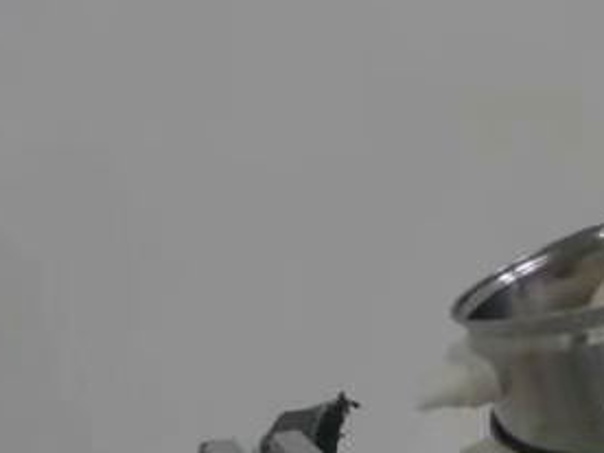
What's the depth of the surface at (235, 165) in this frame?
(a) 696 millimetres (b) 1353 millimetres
(a)
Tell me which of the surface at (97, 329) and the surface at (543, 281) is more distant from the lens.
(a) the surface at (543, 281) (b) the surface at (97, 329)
(b)
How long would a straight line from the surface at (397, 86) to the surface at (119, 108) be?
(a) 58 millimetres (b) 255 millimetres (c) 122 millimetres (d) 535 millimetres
(b)
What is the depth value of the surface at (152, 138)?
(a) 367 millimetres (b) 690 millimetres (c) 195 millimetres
(b)
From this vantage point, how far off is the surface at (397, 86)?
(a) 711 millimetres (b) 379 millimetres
(a)
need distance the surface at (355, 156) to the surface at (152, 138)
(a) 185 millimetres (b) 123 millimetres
(a)
